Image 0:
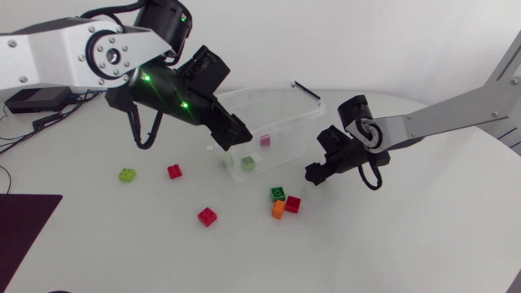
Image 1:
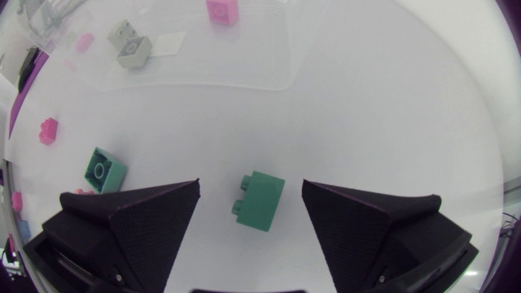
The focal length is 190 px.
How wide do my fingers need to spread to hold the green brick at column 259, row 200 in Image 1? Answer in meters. 0.020 metres
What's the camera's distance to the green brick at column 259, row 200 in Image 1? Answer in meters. 0.099 metres
